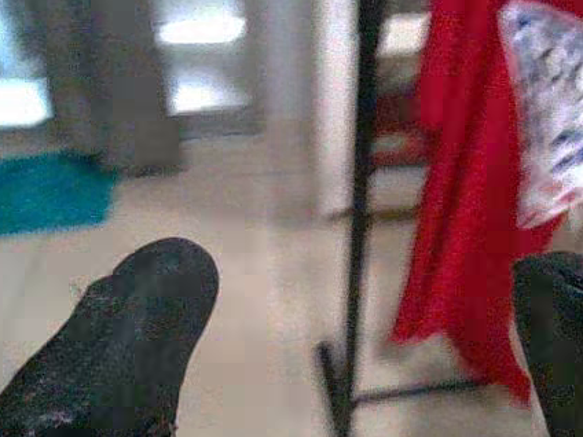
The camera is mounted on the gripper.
Quick one: depth of the spot at pixel x=527, y=267?
Options: 6.3 centimeters | 9.4 centimeters
-> 9.4 centimeters
What is the distance between the camera and the spot at pixel x=517, y=282?
Options: 10.2 centimeters | 6.2 centimeters
-> 10.2 centimeters
How far does the camera sit from the spot at pixel x=439, y=57?
Options: 57.6 centimeters | 29.7 centimeters
-> 57.6 centimeters
Distance from the spot at pixel x=124, y=275 to the spot at pixel x=439, y=57?
Options: 54.9 centimeters | 100.4 centimeters
-> 54.9 centimeters
How far back from the lens is the spot at pixel x=124, y=275?
Options: 8.8 centimeters | 15.8 centimeters
-> 8.8 centimeters
